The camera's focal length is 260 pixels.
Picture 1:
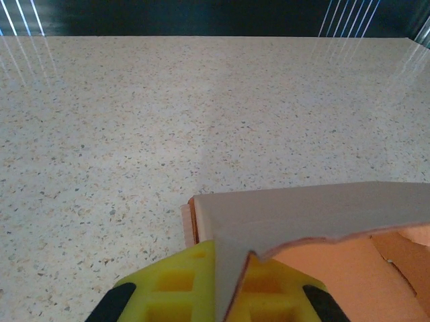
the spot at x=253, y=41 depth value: 0.476 m
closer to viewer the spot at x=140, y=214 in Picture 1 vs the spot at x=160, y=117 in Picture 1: the spot at x=140, y=214 in Picture 1
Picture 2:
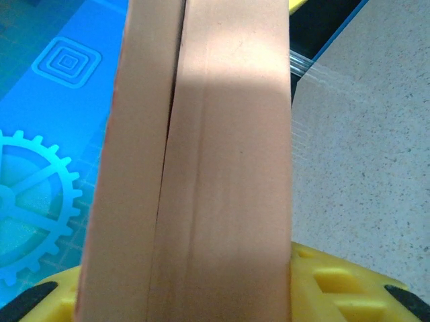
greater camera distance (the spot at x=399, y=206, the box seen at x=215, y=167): the spot at x=399, y=206
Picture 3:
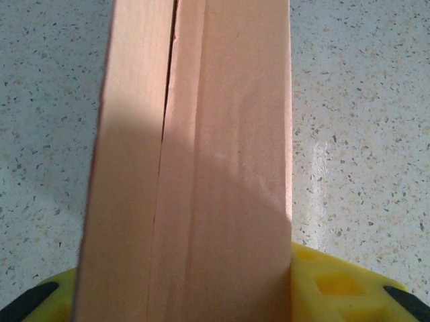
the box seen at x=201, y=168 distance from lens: 0.074 m
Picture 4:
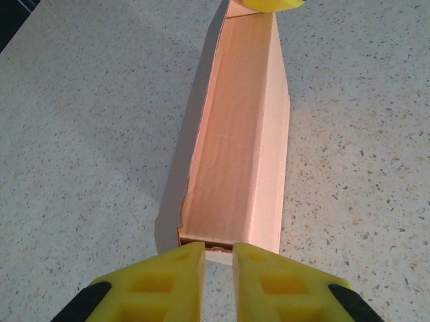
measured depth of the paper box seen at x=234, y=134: 0.127 m
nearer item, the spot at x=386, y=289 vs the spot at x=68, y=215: the spot at x=386, y=289
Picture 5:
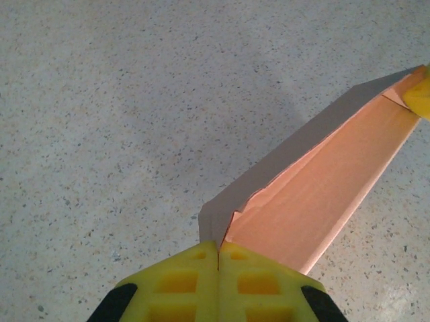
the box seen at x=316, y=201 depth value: 0.143 m
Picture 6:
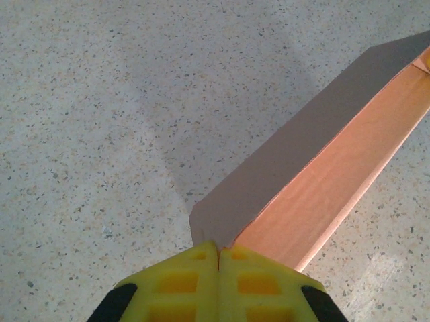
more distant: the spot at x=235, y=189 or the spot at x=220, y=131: the spot at x=220, y=131
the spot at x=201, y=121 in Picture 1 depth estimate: 0.294 m
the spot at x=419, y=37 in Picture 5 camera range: 0.355 m
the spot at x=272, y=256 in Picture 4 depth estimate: 0.077 m
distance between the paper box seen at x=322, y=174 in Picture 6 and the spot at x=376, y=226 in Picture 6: 0.121 m
